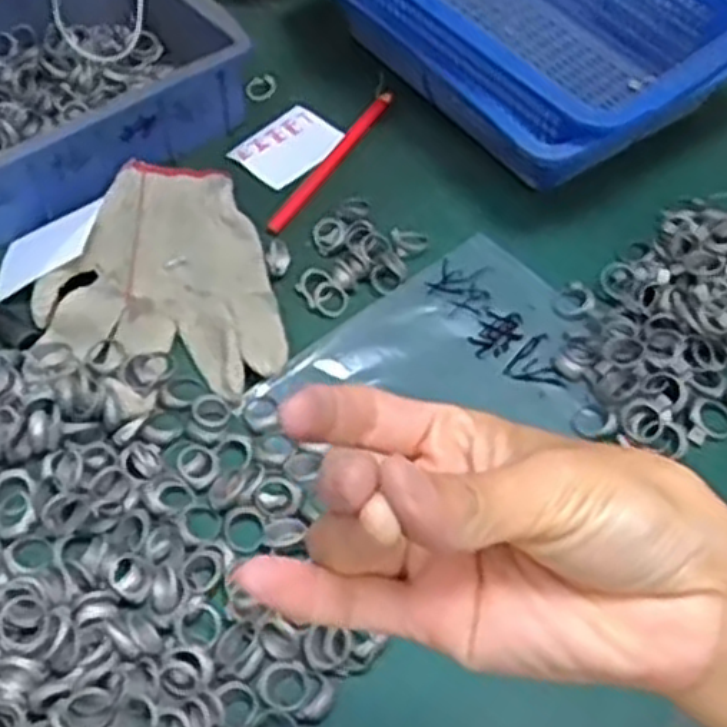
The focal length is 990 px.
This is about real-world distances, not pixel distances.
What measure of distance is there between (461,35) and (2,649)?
1.398ft

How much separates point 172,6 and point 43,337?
0.938ft

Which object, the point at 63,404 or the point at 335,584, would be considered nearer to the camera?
the point at 335,584

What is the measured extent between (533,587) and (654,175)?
0.52 metres

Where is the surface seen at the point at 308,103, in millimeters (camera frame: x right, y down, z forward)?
(-41, -195, 732)

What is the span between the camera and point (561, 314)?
23.57 inches

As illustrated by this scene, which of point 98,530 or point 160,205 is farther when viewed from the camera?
point 160,205

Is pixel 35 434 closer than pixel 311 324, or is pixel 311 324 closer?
pixel 35 434

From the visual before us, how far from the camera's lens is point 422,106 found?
2.401ft

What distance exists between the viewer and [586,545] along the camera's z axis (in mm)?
244

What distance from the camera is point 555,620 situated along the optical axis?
0.839 feet

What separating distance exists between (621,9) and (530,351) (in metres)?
0.31

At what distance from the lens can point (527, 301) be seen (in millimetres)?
603

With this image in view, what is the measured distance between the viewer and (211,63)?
66.1cm

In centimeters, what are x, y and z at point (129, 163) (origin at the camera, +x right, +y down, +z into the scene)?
(-15.5, -13.3, 65.2)

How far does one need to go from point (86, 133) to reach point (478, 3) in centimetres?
32.8

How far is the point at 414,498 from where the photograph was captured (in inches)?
8.77

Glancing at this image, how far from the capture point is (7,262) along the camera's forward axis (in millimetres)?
632

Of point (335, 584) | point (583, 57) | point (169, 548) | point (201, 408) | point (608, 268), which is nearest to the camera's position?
point (335, 584)

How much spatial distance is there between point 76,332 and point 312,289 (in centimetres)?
14.1

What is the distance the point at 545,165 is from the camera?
58.7 cm

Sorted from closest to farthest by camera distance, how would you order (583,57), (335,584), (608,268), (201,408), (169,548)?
(335,584) < (169,548) < (201,408) < (608,268) < (583,57)

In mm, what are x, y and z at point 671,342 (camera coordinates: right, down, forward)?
(174, -12, 557)
